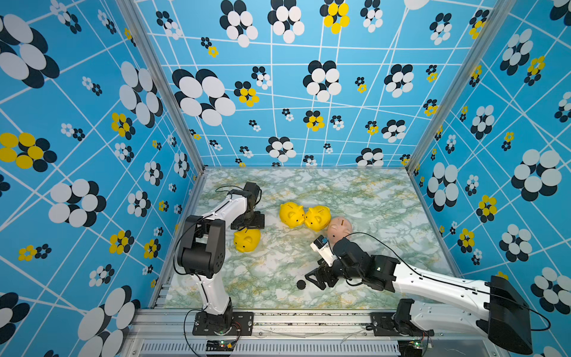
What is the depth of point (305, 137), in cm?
112.5
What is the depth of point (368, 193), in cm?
111.8
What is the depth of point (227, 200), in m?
0.649
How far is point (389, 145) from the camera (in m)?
1.147
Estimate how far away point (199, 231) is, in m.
0.545
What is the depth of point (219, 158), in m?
1.221
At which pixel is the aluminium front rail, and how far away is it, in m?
(433, 347), 0.697 m
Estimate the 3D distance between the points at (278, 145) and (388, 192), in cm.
62.0
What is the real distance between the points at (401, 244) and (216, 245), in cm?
78.4
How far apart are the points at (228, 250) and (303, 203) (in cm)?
40.7
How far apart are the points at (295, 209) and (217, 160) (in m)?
0.580
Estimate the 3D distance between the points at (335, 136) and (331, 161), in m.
0.172
